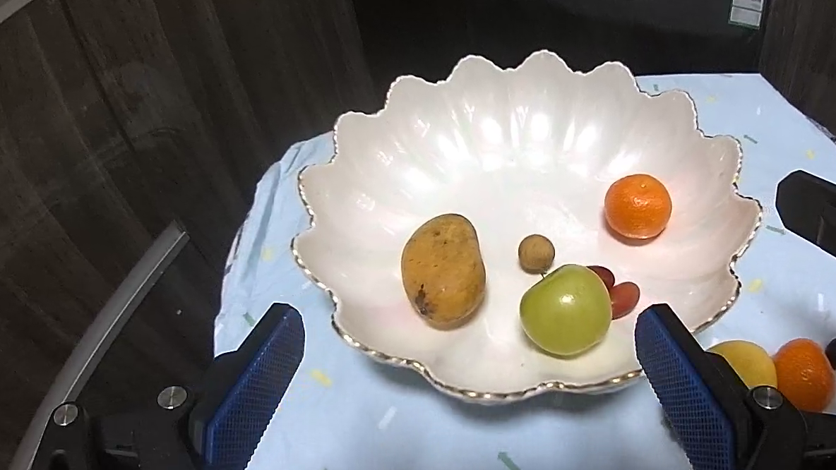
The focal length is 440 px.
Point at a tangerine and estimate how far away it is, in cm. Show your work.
Pixel: (638, 207)
Edge pixels: (638, 173), (638, 242)
Size in the image = 242 − 173 = 69 px
True size ≈ 4.4 cm
Distance from the camera = focal length × true size ÷ size in the image = 440 × 4.4 ÷ 69 = 28.1 cm
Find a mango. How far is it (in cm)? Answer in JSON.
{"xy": [443, 270], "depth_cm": 23.0}
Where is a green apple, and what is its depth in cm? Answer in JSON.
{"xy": [564, 308], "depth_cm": 20.0}
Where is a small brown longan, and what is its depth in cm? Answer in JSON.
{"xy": [537, 253], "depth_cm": 26.0}
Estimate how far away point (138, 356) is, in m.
0.371
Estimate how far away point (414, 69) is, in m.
0.663
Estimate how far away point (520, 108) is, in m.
0.351
